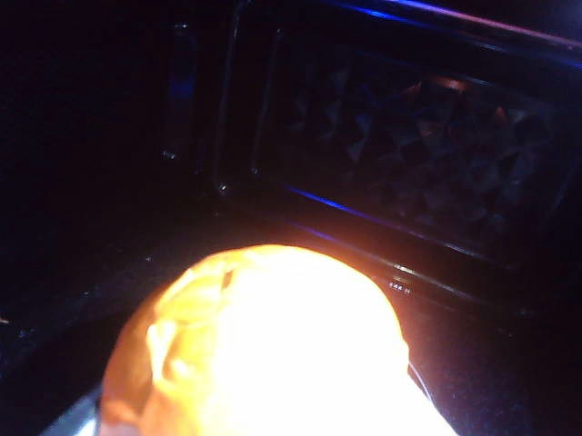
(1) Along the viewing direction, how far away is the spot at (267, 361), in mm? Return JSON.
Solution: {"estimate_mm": 80}
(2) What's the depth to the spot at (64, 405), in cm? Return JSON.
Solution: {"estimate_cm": 18.0}
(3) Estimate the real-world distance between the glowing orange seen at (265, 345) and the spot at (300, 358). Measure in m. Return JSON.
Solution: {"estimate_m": 0.007}
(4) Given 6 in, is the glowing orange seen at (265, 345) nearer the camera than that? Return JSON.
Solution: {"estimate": true}
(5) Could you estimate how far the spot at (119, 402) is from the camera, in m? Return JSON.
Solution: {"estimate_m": 0.080}
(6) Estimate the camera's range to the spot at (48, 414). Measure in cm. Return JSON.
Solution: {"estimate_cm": 17.5}
